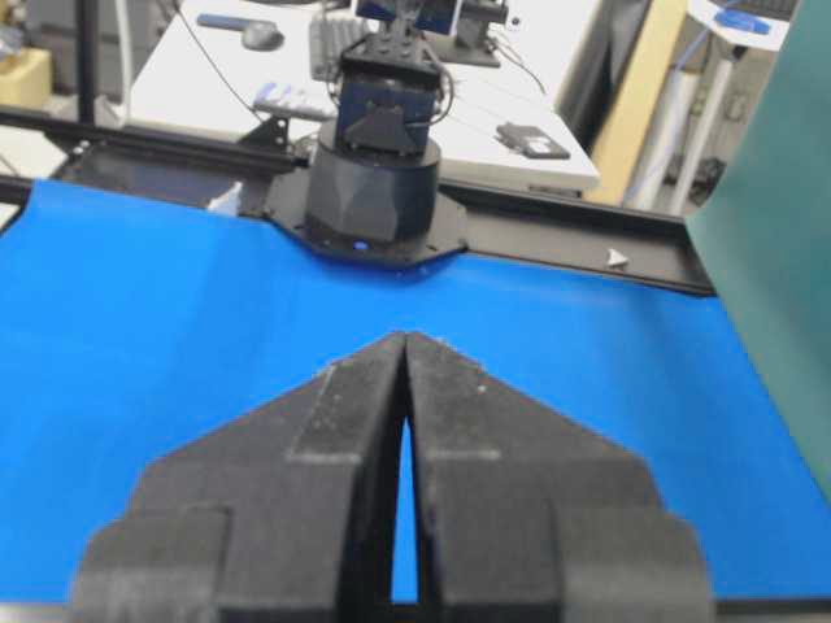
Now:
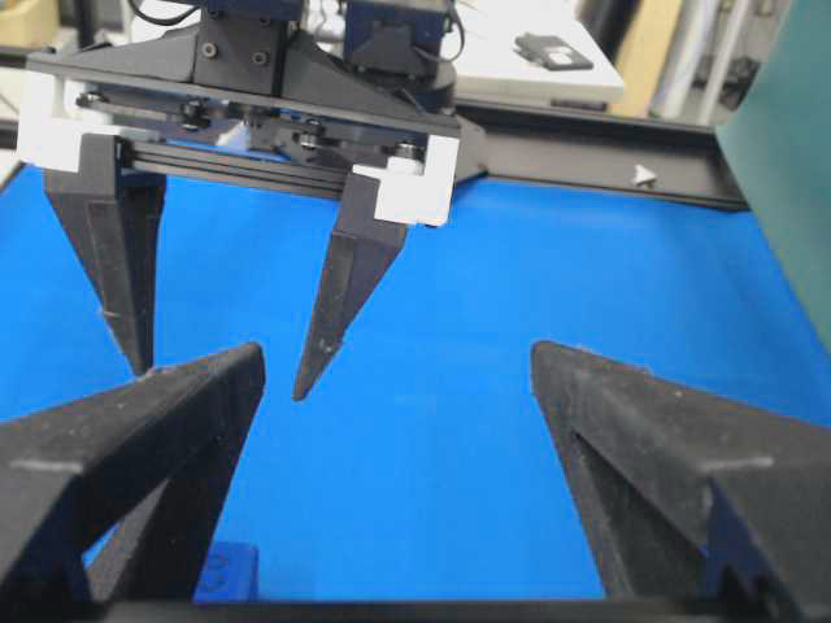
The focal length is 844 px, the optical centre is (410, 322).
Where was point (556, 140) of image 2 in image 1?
[533, 222]
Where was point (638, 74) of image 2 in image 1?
[612, 168]
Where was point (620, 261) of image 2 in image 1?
[591, 337]
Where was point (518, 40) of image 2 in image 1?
[499, 129]
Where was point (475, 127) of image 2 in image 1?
[457, 205]
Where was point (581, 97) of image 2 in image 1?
[558, 185]
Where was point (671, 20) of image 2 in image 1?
[645, 119]
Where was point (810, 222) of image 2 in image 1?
[772, 309]
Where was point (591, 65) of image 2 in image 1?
[568, 155]
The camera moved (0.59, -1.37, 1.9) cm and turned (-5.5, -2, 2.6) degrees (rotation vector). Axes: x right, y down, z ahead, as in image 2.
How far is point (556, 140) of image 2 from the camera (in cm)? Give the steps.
Same point in image 1: (533, 222)
Lens distortion: small
Corrected for the turn = (533, 222) rotated by (5.5, 2, -2.6) degrees = (559, 132)
Shift in y = 132 - 140 = -8 px, too small to triangulate
Depth ~ 85.6 cm
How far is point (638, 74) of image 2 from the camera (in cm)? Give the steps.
Same point in image 1: (612, 168)
Lens distortion: small
Corrected for the turn = (612, 168) rotated by (5.5, 2, -2.6) degrees = (639, 71)
Shift in y = 71 - 74 = -3 px, too small to triangulate
Depth ~ 229.6 cm
